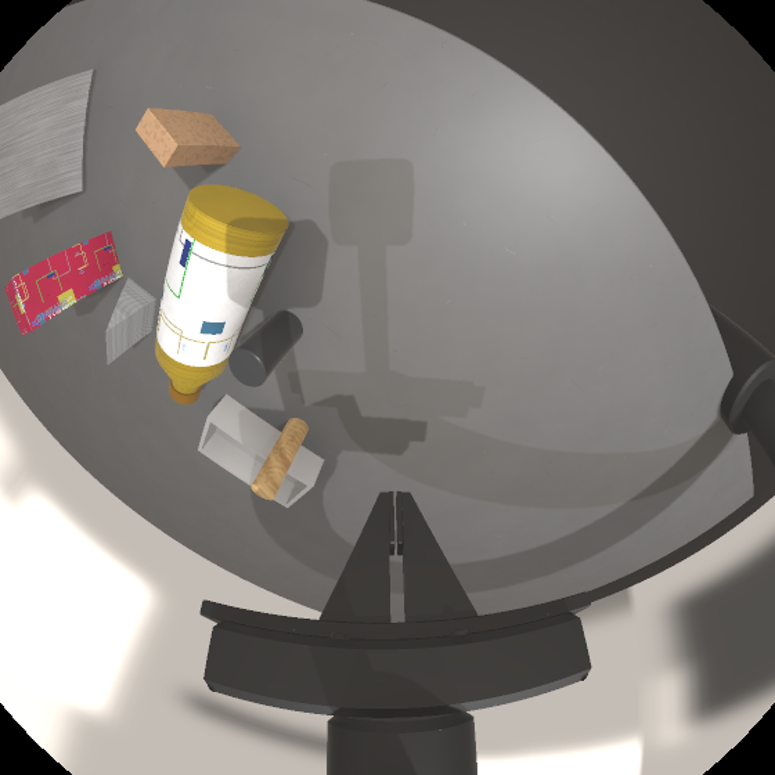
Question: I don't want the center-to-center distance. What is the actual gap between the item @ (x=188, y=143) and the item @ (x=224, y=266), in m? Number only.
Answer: 0.014

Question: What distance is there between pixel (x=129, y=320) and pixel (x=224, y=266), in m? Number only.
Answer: 0.147

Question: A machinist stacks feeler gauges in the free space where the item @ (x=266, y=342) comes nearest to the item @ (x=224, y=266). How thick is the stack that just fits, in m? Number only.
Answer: 0.010

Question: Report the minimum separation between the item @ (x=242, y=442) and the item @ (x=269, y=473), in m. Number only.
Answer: 0.012

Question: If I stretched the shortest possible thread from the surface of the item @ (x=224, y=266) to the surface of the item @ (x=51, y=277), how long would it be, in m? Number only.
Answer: 0.096

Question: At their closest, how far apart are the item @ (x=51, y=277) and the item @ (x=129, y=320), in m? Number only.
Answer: 0.009

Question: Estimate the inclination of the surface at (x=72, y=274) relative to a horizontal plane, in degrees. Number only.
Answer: 90

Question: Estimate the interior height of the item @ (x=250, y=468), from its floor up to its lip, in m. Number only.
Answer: 0.029

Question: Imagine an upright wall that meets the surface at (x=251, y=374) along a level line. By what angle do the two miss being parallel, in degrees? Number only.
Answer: 90

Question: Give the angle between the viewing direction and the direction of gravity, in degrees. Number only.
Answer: 37

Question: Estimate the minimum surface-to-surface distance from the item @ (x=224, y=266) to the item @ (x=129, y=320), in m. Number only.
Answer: 0.044

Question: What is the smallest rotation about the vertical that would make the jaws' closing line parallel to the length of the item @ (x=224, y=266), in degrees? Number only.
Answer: 55

